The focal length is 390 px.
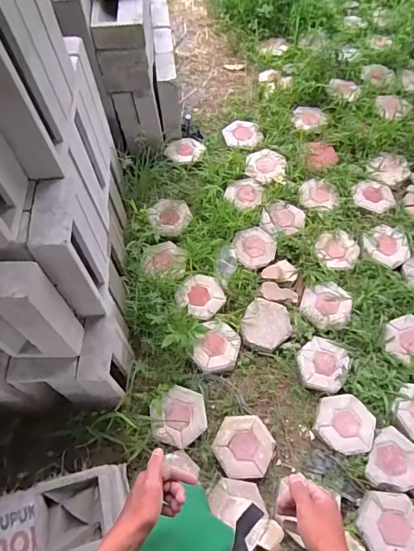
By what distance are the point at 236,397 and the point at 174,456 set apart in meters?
0.297

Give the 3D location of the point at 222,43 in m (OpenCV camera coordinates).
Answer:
(0.095, -1.400, 2.383)

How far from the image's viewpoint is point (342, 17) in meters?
2.247

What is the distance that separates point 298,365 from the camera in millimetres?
1508

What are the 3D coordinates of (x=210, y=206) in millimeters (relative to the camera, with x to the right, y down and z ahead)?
(16, -309, 1763)

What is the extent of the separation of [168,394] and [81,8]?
1.421 m

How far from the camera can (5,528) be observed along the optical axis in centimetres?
126.6

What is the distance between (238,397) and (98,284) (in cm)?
65.9

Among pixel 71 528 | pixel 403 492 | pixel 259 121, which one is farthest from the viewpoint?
pixel 259 121

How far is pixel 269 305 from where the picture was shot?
63.42 inches

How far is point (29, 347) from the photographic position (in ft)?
3.732

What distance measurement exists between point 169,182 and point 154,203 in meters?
0.154

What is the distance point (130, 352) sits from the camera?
4.703 ft

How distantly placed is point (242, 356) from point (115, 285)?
1.815 feet

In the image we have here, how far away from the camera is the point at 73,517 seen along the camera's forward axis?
1094 millimetres

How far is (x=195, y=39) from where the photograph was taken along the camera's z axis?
2.411 meters

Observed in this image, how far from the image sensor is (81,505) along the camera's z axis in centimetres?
109.5

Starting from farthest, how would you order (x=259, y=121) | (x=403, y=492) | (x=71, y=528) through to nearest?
(x=259, y=121) → (x=403, y=492) → (x=71, y=528)

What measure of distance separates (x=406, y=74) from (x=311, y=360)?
5.514 ft

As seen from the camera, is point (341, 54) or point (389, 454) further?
point (341, 54)

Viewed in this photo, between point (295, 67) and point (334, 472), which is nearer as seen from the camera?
point (334, 472)

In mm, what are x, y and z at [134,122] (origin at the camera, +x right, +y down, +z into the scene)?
(-328, -686, 1773)

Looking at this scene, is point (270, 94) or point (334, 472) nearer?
point (334, 472)
